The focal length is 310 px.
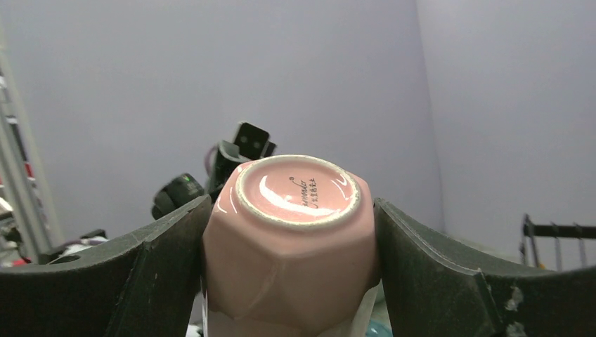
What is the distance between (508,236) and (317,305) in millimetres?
873

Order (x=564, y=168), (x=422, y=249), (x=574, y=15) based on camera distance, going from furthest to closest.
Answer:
(x=564, y=168) → (x=574, y=15) → (x=422, y=249)

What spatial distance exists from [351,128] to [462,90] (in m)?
0.314

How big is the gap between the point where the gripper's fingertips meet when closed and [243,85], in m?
0.663

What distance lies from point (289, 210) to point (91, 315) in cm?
6.1

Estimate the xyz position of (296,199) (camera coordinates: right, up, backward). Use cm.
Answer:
(-0.2, -1.2, -11.3)

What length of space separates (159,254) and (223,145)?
243mm

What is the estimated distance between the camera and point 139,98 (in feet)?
2.279

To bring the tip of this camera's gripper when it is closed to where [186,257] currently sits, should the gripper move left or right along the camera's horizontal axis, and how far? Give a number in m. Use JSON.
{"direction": "left", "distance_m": 0.039}

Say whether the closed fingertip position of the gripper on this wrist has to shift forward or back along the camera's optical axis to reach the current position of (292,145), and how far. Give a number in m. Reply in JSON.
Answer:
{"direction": "forward", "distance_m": 0.660}

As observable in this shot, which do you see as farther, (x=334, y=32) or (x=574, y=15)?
(x=334, y=32)

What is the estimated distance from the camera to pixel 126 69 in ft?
2.237

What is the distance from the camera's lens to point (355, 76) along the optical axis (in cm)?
84.2

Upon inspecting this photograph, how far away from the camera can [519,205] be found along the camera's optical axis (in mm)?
738

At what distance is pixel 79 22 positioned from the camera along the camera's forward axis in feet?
2.127

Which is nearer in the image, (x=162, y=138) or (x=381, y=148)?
(x=162, y=138)

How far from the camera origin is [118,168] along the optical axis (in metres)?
0.696

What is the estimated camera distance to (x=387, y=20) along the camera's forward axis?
85.6 cm

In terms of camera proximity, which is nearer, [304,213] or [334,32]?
[304,213]

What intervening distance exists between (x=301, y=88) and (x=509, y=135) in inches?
20.49

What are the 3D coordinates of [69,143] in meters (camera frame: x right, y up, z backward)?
(-0.514, 0.052, -0.664)

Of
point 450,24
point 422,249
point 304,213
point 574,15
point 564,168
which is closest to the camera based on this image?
point 422,249

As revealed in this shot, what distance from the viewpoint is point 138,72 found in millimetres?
689

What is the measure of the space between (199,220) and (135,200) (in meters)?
0.682

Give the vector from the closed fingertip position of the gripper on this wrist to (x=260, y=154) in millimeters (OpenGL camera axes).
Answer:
(-49, 35, -238)

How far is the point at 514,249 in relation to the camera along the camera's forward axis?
773 millimetres

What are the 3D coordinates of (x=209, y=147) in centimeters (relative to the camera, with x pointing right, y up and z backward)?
(-23.0, 4.8, -74.9)
